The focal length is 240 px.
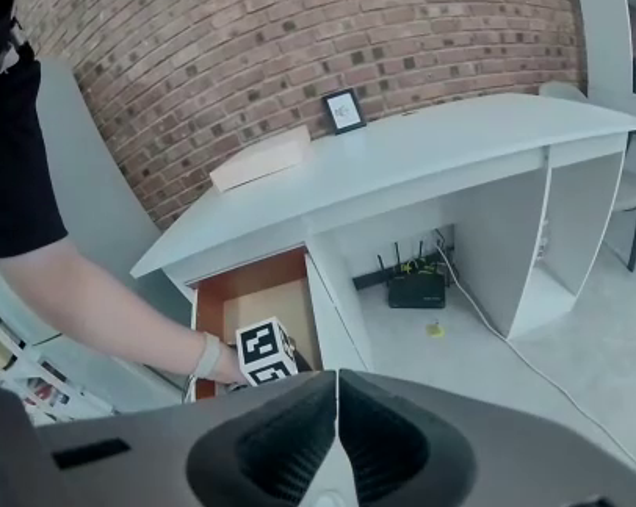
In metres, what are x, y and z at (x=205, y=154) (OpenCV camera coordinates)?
(-0.426, -0.375, 0.830)

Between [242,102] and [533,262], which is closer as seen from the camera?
[533,262]

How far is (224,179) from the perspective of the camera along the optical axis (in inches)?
22.93

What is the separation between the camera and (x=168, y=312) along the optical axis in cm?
83.4

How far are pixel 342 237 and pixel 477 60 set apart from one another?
88.7cm

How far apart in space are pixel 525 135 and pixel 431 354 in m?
0.753

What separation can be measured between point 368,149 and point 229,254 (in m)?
0.350

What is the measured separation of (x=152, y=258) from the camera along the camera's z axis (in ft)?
1.338

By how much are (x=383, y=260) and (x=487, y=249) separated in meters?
0.478

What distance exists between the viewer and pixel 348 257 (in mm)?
1050

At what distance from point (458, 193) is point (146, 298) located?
1.194 metres

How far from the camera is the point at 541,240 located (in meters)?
0.699

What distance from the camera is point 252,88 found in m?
0.714

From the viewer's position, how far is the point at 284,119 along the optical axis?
779mm

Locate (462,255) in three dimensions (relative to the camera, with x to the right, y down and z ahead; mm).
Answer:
(602, 8, 887)

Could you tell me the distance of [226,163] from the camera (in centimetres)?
62.0

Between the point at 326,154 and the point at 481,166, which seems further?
the point at 326,154

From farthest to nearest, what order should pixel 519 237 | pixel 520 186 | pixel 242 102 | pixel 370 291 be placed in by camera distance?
pixel 370 291 > pixel 242 102 > pixel 519 237 > pixel 520 186

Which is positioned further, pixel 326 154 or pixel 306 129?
pixel 306 129

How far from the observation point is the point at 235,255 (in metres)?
0.449

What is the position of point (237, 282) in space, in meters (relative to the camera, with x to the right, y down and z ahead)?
(-0.193, 0.069, 0.555)

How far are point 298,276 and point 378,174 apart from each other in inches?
12.29

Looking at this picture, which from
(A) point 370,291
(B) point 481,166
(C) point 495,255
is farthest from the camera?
(A) point 370,291
